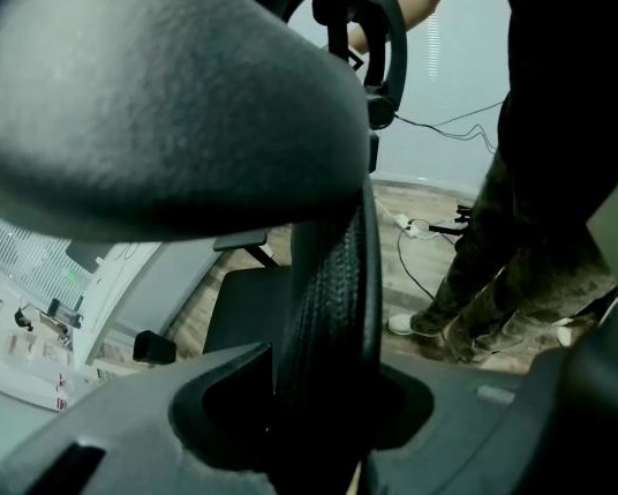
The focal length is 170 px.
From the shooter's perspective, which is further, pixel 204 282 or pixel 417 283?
pixel 204 282

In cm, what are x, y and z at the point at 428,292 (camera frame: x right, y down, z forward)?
(73.8, 26.7, 94.2)

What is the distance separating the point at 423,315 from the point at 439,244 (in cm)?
69.8

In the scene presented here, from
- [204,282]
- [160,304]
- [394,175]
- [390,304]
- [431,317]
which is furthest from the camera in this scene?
[394,175]

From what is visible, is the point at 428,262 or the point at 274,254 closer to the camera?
the point at 428,262

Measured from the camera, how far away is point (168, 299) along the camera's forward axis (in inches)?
46.34

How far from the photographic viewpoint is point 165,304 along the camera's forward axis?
3.776 feet

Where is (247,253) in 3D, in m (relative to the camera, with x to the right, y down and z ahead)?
(-0.554, 0.048, 1.510)

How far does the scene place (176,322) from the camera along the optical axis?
3.932 feet

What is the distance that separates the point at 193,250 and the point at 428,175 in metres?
2.286

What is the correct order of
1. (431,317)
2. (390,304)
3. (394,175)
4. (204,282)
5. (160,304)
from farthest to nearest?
(394,175)
(204,282)
(160,304)
(390,304)
(431,317)

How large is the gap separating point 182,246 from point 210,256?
0.307 metres

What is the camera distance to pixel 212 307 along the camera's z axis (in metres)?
1.224

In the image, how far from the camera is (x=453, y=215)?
1.243m

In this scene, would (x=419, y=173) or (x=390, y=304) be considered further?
(x=419, y=173)

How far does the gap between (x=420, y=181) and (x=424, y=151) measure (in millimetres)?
302

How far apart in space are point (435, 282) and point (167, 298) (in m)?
2.006

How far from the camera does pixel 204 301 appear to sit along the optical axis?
4.188ft

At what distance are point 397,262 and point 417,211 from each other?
57.0cm

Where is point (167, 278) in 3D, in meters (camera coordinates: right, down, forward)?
(-1.140, 0.238, 1.152)

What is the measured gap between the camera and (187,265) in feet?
4.272

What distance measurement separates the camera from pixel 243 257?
4.878 ft

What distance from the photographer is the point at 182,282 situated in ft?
4.211
